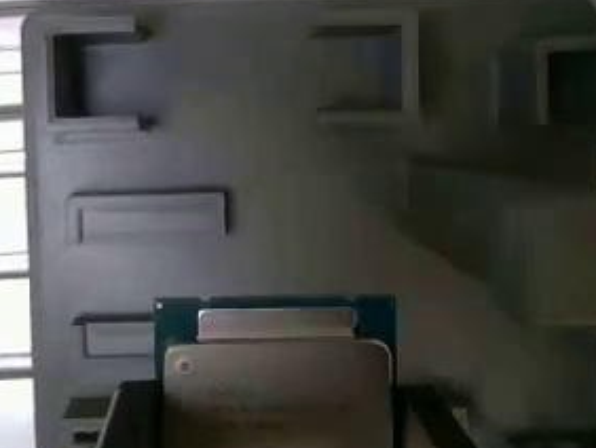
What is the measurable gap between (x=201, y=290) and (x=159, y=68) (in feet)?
0.275

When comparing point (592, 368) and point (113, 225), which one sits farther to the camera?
point (592, 368)

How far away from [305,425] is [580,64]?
0.193 m

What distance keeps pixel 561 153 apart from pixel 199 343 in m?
0.217

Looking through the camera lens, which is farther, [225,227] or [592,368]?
[592,368]

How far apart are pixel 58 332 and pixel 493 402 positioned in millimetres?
167

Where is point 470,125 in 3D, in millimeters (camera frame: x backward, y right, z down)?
(-315, 63, -37)

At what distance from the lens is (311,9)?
0.305m

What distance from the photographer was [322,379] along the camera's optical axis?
0.469ft

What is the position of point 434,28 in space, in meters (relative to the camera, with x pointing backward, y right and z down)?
(-0.310, 0.050, -0.073)

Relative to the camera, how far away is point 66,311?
1.008ft

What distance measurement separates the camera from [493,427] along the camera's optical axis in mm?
333

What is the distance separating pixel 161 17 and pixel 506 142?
0.447 feet

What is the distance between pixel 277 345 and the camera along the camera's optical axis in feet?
0.471

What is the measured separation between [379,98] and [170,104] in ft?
0.254

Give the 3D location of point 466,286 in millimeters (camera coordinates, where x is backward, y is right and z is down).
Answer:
(-324, 62, 23)

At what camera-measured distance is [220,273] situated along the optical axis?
1.025 ft

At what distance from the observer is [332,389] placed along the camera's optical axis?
0.143 m

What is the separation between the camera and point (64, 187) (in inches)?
11.93

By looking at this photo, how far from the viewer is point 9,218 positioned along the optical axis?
30.9 cm

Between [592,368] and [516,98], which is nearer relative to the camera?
[516,98]
